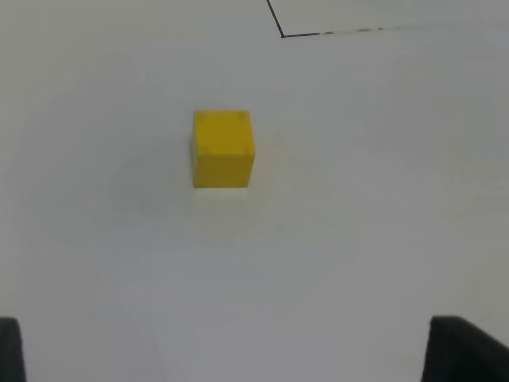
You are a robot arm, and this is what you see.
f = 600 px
Say how far the tool tip is from the yellow cube at 224,150. (in cm)

29.3 cm

